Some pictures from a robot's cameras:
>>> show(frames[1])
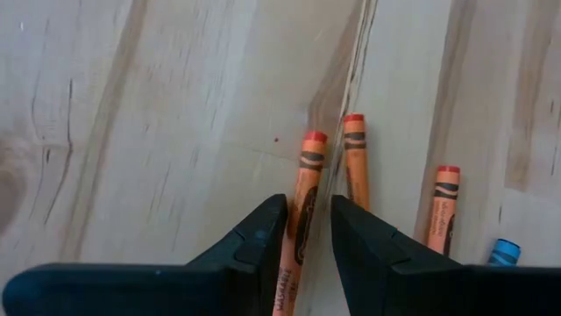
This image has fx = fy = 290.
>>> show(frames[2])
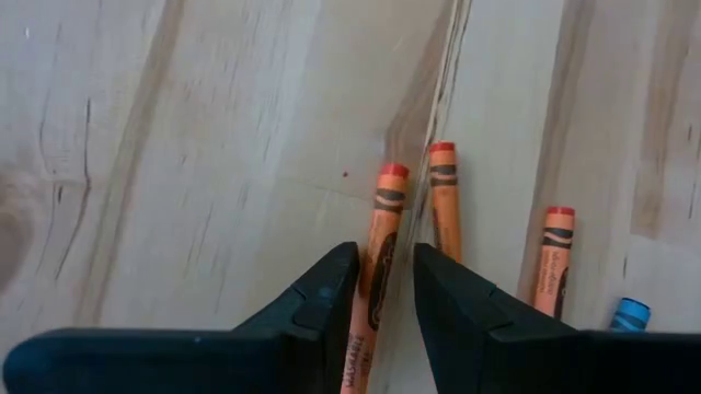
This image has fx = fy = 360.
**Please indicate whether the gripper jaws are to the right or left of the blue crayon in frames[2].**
Left.

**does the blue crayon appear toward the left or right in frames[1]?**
Right.

